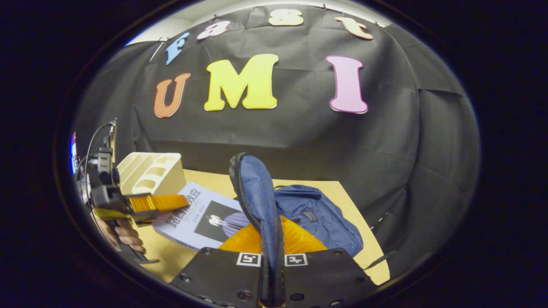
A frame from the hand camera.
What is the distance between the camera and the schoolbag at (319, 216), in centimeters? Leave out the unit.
35.2
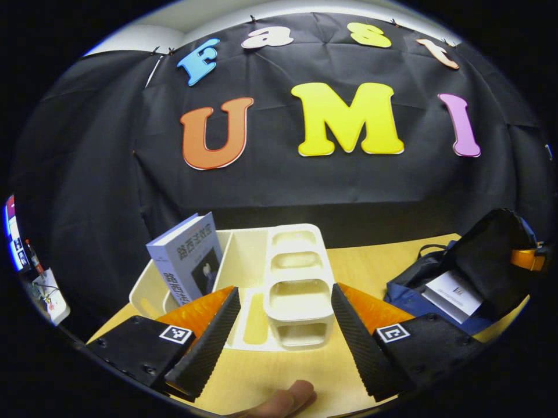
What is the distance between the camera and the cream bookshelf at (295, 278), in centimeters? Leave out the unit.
24.1
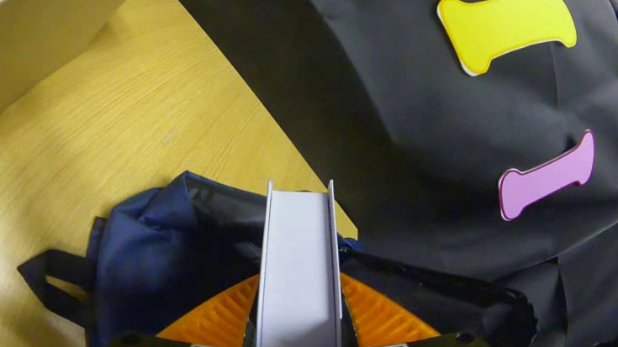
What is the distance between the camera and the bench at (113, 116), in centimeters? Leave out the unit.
20.2
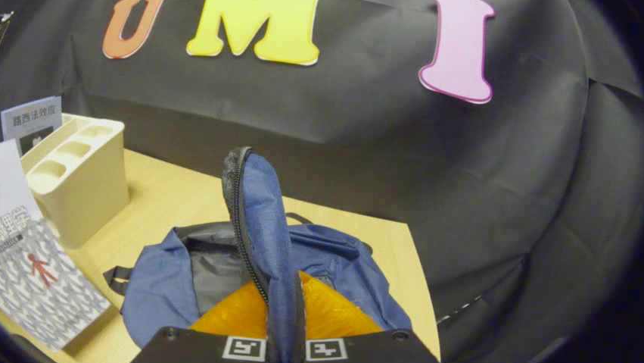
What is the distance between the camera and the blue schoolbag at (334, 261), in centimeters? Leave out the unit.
38.2
